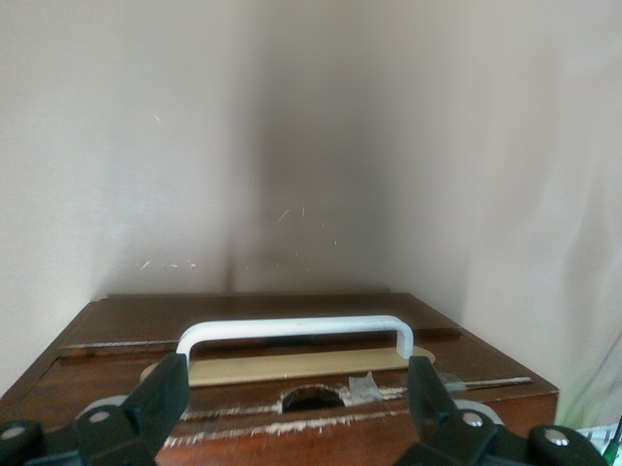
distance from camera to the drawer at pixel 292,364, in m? 0.249 metres
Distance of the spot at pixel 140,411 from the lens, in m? 0.116 metres
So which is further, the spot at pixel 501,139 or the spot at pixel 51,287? the spot at pixel 501,139
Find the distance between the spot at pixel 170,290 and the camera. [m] 0.377 metres
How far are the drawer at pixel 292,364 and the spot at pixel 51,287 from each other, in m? 0.254 metres
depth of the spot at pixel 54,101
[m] 0.325 metres
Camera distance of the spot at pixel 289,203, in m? 0.394 metres
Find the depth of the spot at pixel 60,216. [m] 0.341 metres
